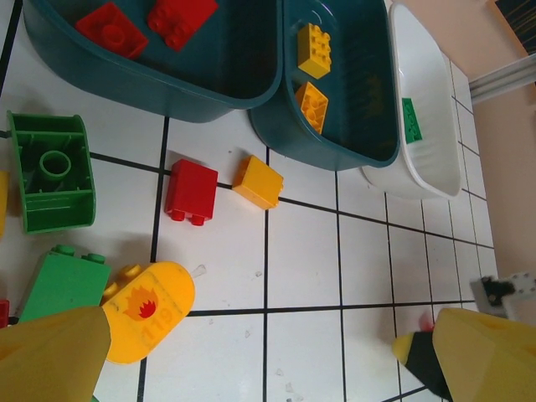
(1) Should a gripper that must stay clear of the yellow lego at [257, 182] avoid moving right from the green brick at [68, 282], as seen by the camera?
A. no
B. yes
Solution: B
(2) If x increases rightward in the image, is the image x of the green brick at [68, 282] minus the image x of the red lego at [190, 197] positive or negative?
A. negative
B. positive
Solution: A
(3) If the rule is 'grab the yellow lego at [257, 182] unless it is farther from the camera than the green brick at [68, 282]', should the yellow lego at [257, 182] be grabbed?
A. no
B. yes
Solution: A
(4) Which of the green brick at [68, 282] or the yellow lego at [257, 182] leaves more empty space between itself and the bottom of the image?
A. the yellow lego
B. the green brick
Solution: A
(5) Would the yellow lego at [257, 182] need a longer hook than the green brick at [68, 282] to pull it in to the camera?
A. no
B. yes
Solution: B
